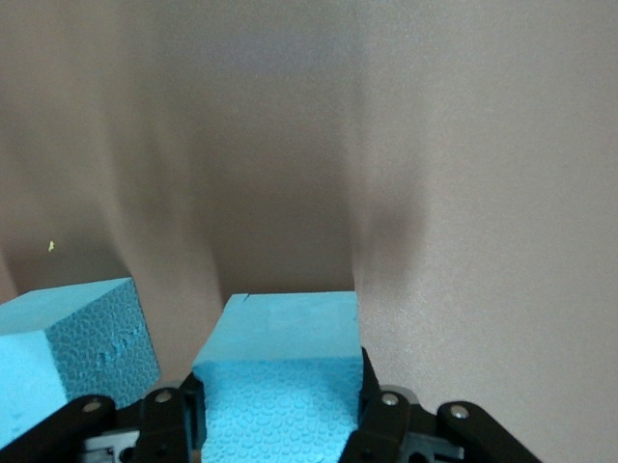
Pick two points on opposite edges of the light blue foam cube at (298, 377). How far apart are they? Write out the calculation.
True size ≈ 5.5 cm
Edge pixels: (198, 377), (362, 377)
Size in the image = 362 − 198 = 164 px
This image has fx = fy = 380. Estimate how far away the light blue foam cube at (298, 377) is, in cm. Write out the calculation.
Depth = focal length × true size / size in the image = 380 × 5.5 / 164 = 12.7 cm
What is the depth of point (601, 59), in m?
0.150
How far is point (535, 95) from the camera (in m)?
0.156
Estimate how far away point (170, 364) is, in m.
0.202
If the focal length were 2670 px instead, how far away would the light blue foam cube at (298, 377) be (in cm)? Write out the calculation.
Depth = focal length × true size / size in the image = 2670 × 5.5 / 164 = 89.5 cm
